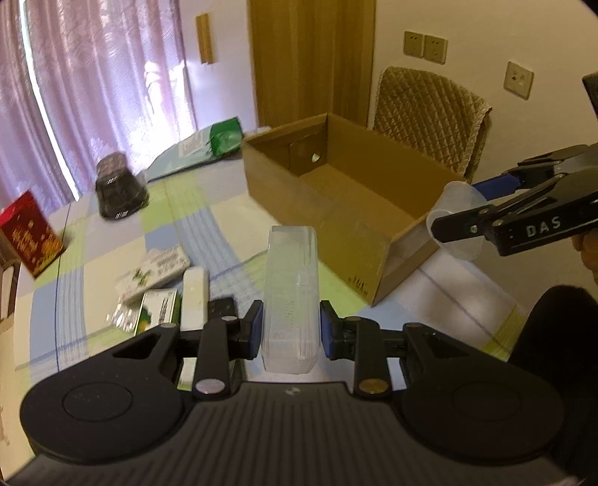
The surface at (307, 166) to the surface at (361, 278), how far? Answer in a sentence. The distance from the surface at (307, 166) to the surface at (361, 278) is 332 mm.
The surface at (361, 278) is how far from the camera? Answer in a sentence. The estimated depth of the surface at (361, 278) from the camera is 356 mm.
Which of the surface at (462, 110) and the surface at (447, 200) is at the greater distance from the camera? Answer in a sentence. When the surface at (462, 110) and the surface at (447, 200) are compared by camera distance, the farther is the surface at (462, 110).
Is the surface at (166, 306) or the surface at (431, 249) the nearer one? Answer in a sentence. Checking the surface at (166, 306) against the surface at (431, 249), the one with less depth is the surface at (166, 306).
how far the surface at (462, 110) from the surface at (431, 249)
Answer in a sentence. The direct distance between the surface at (462, 110) and the surface at (431, 249) works out to 526 mm.
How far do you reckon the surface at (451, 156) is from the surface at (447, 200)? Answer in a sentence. The segment joining the surface at (451, 156) and the surface at (447, 200) has a length of 681 mm.
